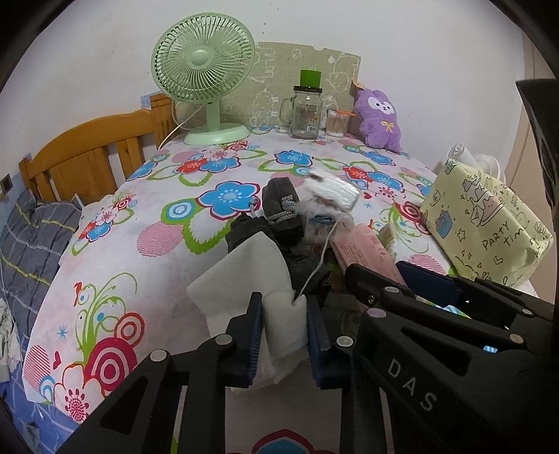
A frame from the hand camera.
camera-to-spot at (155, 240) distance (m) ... 0.201
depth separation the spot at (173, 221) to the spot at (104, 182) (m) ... 0.353
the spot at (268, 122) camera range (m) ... 0.580
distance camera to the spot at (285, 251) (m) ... 0.148
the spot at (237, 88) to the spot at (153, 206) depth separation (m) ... 0.250
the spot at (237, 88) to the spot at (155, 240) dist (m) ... 0.536
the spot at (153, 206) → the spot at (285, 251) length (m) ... 0.206
